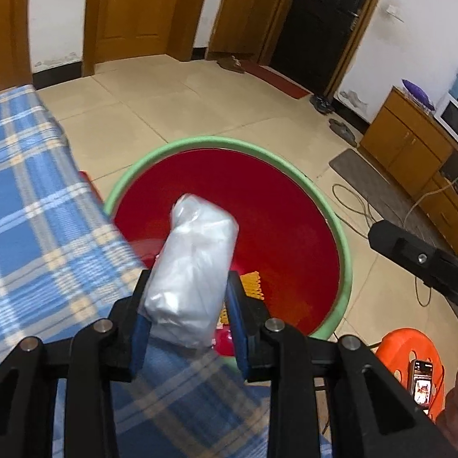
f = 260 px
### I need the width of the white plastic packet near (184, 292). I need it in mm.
roughly 31 mm

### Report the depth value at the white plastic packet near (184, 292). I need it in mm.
Its depth is about 95 mm.

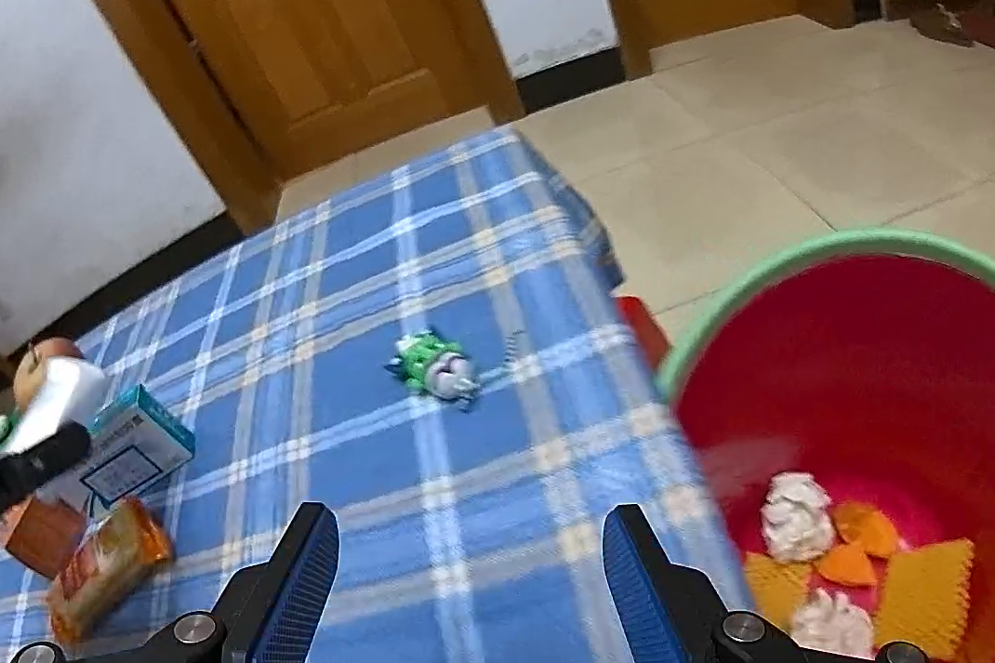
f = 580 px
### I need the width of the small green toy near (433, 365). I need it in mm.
roughly 26 mm

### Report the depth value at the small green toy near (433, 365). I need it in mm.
Its depth is about 246 mm.

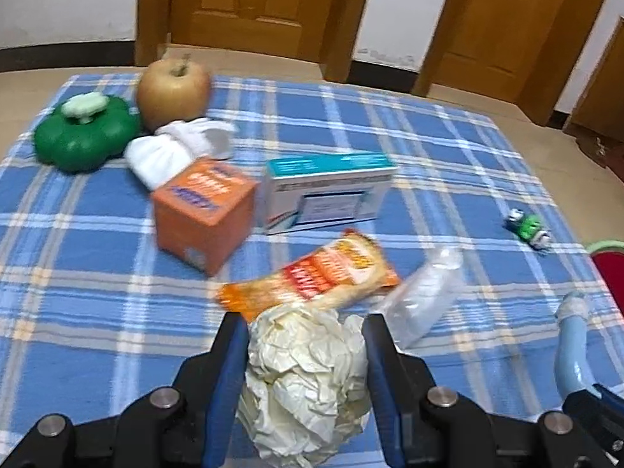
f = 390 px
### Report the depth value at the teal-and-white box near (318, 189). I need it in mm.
Its depth is about 248 mm.

